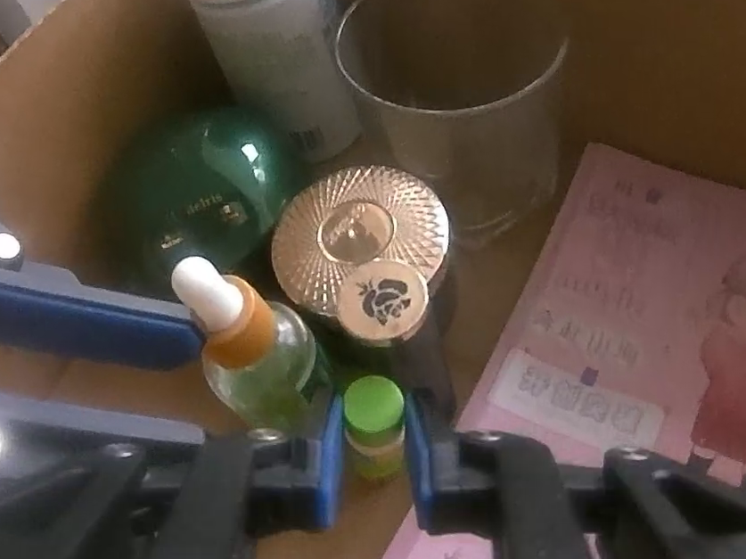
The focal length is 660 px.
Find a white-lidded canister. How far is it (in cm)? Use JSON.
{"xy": [260, 7], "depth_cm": 21.9}
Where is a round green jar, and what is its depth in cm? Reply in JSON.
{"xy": [198, 185], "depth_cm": 23.1}
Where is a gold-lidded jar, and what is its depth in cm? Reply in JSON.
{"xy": [363, 230], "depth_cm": 20.6}
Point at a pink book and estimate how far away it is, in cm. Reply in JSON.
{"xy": [715, 328], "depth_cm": 20.6}
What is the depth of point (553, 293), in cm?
23.1
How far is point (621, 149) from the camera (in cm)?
24.9
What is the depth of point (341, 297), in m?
0.167
